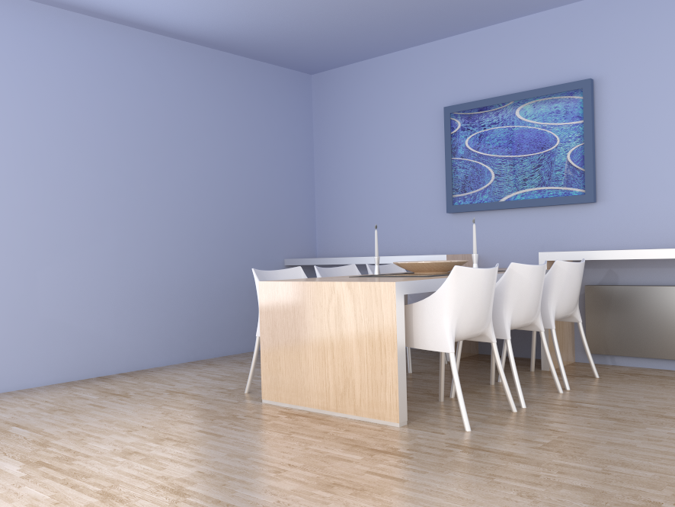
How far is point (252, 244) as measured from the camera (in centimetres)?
622

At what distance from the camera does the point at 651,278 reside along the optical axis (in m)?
4.75

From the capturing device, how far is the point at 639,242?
4.81 m

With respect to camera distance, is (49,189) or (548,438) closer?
(548,438)

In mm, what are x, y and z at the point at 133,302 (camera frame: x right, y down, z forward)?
(-1596, 382, 5278)

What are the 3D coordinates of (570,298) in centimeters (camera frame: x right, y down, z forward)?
(148, 29, 429)

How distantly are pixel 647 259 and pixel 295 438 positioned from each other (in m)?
2.98

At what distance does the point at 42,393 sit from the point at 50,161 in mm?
1627

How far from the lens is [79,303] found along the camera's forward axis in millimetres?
4942

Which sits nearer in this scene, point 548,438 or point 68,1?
point 548,438

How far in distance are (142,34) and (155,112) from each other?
0.61m

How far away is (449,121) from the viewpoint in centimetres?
574

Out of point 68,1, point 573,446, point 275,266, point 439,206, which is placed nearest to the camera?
point 573,446

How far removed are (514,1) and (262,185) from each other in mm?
2694

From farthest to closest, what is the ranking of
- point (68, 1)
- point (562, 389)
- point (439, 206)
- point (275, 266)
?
point (275, 266), point (439, 206), point (68, 1), point (562, 389)

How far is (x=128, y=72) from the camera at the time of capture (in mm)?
5299

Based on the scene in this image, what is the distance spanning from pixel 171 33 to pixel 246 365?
2.75m

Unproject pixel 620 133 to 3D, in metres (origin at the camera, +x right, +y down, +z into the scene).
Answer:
(2.04, -0.86, 4.88)

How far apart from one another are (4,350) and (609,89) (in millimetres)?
4617

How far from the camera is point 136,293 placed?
5300 millimetres

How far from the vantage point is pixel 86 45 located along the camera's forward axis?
16.5 ft

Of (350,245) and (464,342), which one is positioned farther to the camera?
(350,245)

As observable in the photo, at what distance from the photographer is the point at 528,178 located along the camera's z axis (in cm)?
528
